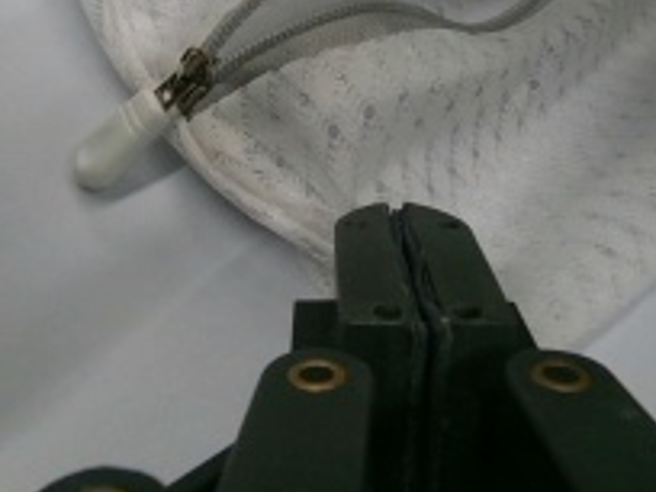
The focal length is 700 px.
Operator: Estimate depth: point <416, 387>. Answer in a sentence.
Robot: Seen from the camera, point <416, 387> lies at a depth of 6.8 cm.
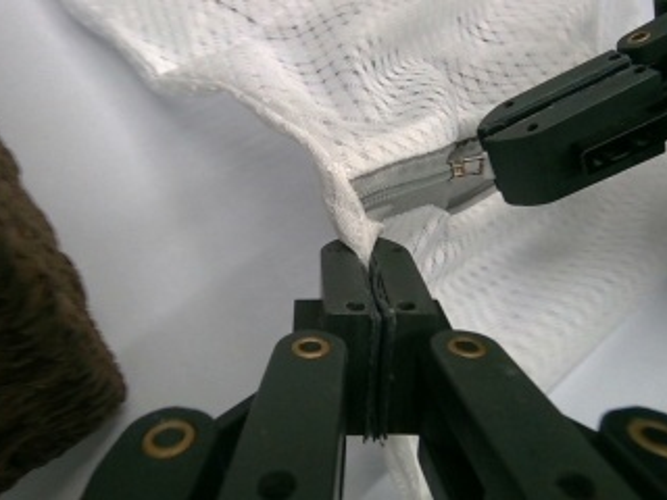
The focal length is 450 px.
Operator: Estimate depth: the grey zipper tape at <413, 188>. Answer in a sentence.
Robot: Seen from the camera, the grey zipper tape at <413, 188> lies at a depth of 12.0 cm.
